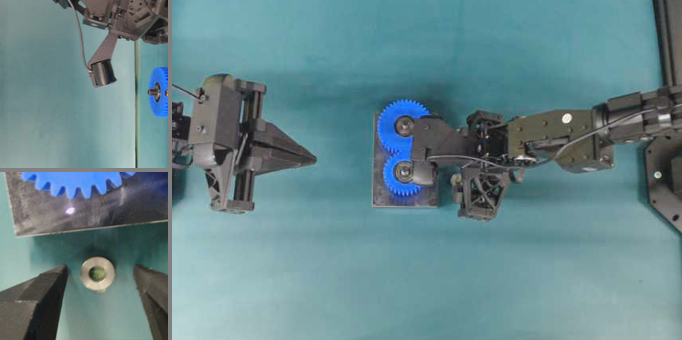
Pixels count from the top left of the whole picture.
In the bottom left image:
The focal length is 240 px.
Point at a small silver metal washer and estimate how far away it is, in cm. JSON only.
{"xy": [97, 273], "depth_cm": 17.3}
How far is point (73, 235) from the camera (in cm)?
16.7
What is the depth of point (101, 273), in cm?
17.3
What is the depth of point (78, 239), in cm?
16.7
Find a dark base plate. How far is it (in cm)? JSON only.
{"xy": [116, 209], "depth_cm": 13.8}
